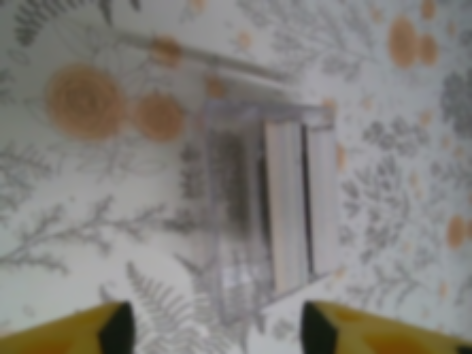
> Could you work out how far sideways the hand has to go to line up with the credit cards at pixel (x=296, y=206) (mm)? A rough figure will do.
Right: 39 millimeters
